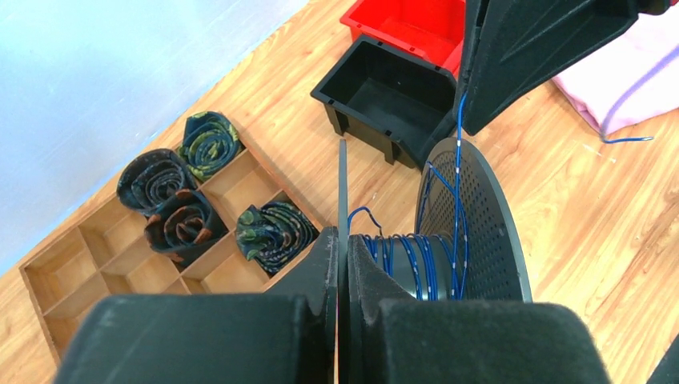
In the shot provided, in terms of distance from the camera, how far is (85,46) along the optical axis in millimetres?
428

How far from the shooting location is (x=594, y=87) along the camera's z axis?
452mm

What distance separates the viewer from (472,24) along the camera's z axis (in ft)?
0.50

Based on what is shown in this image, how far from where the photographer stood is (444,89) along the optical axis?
0.46 metres

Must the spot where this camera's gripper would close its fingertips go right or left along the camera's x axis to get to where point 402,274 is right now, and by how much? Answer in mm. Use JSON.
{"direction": "right", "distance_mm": 30}

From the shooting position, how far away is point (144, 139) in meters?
0.57

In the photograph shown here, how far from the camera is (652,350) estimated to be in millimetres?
360

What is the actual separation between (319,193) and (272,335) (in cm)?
45.9

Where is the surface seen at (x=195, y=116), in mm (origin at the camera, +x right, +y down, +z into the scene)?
(-211, -111, 484)

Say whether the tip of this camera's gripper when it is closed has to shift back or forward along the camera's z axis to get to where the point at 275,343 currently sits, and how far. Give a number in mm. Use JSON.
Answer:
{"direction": "back", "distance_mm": 118}

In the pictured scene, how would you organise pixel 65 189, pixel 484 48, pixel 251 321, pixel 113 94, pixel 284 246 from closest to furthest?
pixel 251 321, pixel 484 48, pixel 284 246, pixel 113 94, pixel 65 189

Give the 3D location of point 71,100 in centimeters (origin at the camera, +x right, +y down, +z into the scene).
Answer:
(-36.5, -12.7, 45.4)

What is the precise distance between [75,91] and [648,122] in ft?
2.49

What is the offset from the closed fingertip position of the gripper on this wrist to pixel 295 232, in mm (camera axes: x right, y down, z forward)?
(-59, 25, 263)

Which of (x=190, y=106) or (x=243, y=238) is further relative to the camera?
(x=190, y=106)

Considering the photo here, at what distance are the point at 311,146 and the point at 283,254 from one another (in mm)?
184

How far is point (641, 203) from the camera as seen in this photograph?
415 mm

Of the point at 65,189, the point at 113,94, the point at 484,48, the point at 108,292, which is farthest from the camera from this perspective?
the point at 65,189

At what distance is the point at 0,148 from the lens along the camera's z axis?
0.43 meters

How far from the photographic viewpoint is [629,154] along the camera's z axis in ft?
1.44

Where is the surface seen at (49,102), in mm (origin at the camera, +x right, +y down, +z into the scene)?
(-379, -120, 437)

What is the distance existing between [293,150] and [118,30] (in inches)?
10.77

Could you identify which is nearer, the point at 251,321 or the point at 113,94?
the point at 251,321

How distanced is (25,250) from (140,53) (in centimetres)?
35.7

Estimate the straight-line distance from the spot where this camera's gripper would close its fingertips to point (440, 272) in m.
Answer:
0.06

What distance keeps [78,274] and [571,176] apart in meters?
0.70

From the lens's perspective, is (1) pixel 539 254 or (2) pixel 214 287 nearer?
(1) pixel 539 254
